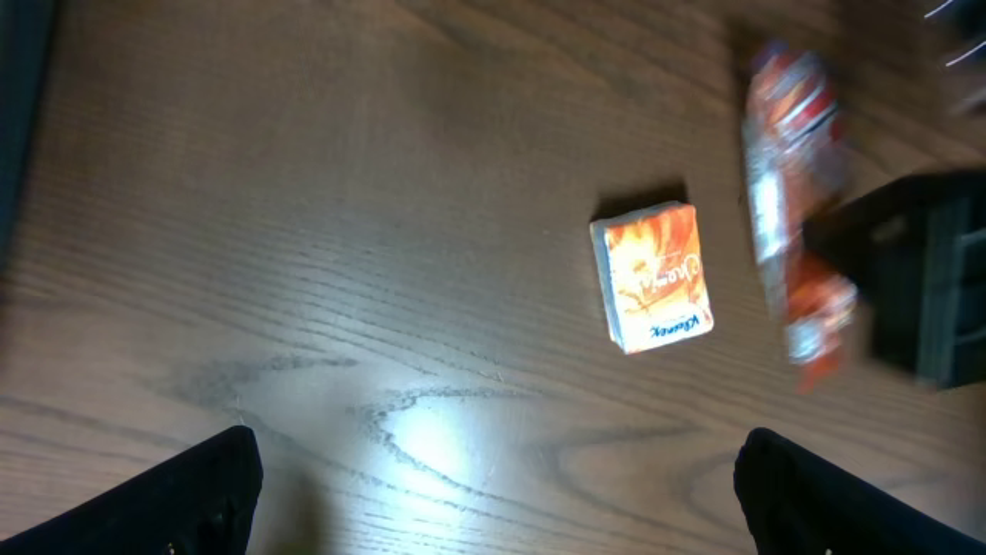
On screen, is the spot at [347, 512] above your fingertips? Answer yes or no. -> No.
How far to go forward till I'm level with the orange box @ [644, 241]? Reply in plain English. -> Looks like 6.7 in.
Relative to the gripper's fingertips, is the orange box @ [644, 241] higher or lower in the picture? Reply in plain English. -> The orange box @ [644, 241] is higher in the picture.
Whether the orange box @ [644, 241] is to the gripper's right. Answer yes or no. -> Yes.
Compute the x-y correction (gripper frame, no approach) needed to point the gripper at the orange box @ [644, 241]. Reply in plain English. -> You'd move 3.0 in to the right and 1.0 in down.
